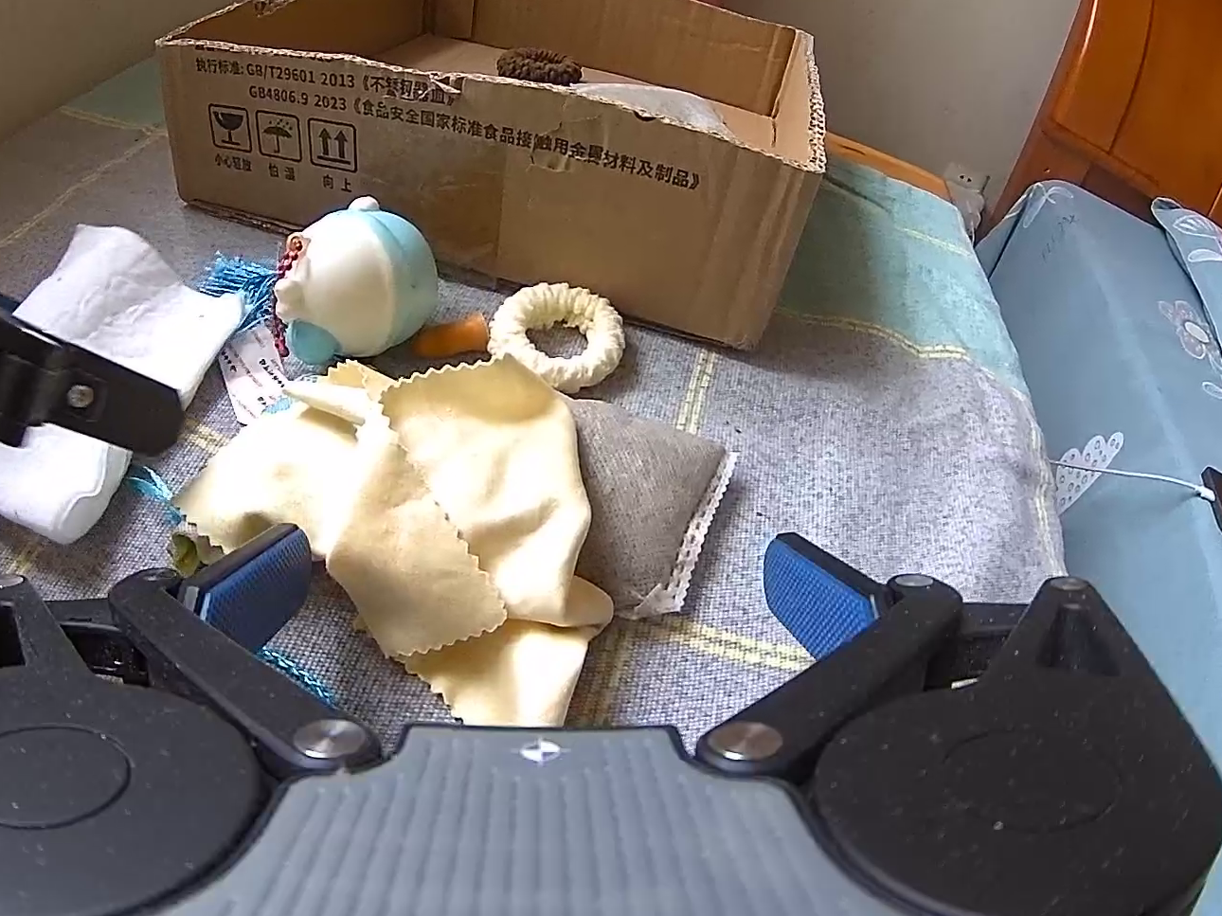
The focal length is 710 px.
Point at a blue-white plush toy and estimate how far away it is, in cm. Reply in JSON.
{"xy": [361, 281], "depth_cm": 19.1}
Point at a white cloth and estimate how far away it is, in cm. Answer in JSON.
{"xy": [91, 329], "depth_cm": 19.6}
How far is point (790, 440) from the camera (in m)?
0.220
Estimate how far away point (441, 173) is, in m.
0.231
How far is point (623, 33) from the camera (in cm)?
40.5
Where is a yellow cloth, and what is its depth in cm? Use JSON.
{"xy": [451, 509], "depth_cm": 14.4}
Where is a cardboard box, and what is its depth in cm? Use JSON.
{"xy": [489, 187], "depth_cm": 22.9}
